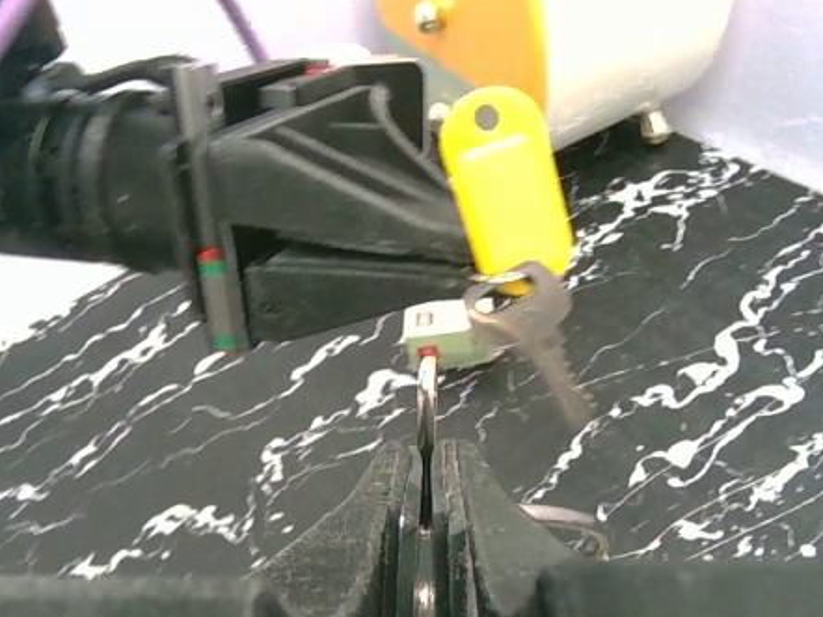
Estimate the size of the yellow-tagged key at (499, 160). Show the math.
Real size: about 3.9 cm
Edges: (481, 88), (524, 262)
Size in pixels = sqrt((524 - 481)^2 + (262 - 88)^2) = 179 px
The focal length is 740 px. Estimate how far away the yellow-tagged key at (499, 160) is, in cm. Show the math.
Distance from the camera = focal length * real size / size in pixels = 740 * 3.9 / 179 = 16.1 cm
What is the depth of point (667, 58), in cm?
51.9
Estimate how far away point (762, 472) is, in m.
0.395
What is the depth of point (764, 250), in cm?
50.9
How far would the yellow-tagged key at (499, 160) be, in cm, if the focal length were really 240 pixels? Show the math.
Distance from the camera = focal length * real size / size in pixels = 240 * 3.9 / 179 = 5.2 cm
